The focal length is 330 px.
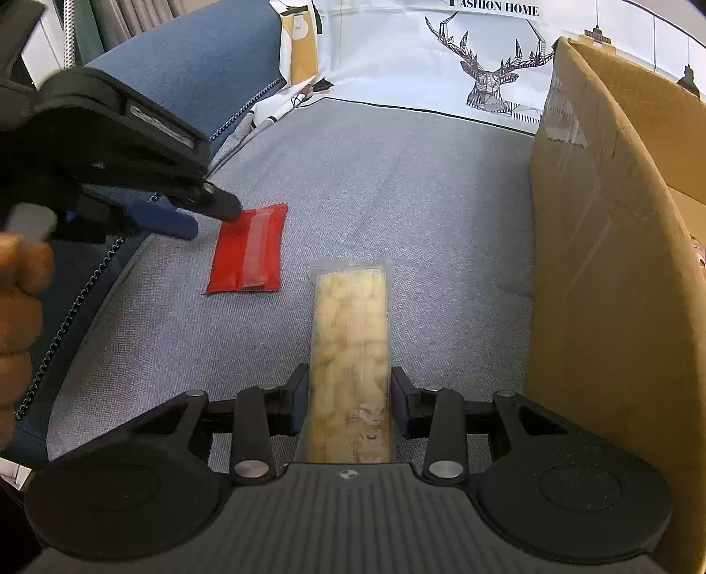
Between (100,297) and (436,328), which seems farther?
(100,297)

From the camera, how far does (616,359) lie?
0.074m

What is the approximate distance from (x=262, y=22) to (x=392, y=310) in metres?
0.385

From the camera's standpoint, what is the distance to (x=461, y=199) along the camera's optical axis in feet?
0.796

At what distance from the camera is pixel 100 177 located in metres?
0.113

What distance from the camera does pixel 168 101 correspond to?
22.2 cm

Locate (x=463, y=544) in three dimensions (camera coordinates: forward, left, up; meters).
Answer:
(0.037, -0.017, -0.038)

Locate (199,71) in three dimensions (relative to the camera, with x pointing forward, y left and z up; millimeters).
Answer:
(241, 146, 218)

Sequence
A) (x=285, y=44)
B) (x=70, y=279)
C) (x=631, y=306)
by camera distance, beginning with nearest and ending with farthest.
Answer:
(x=631, y=306)
(x=70, y=279)
(x=285, y=44)

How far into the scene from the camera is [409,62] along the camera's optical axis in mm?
371

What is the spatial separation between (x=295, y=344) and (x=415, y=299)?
0.256ft

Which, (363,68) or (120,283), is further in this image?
(363,68)

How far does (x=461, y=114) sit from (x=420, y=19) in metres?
0.196

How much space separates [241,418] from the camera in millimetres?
76

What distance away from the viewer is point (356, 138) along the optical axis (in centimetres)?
30.1

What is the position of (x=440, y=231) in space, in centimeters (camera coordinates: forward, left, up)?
(22.7, -6.5, 4.6)

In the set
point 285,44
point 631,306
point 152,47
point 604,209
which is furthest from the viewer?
point 285,44

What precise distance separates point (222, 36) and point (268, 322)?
31.3cm

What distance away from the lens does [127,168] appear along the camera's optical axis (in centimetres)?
10.8

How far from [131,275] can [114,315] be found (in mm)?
37

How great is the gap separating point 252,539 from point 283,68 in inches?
17.53

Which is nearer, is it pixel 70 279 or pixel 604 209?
pixel 604 209

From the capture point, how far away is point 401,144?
0.289 m
